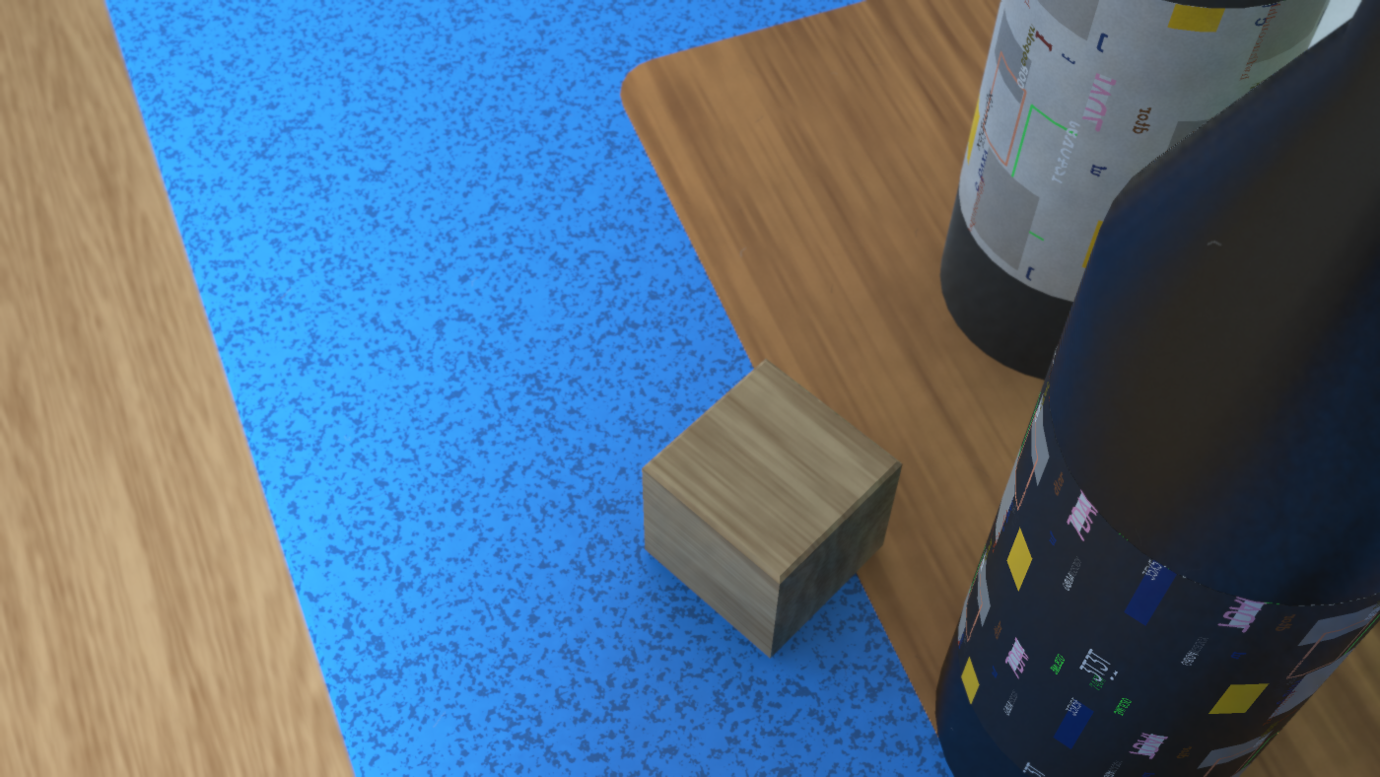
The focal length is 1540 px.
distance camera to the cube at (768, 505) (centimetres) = 38.8
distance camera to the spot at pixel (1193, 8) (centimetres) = 34.1
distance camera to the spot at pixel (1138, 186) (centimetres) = 25.5
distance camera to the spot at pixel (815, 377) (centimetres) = 46.7
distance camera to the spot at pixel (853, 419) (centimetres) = 45.8
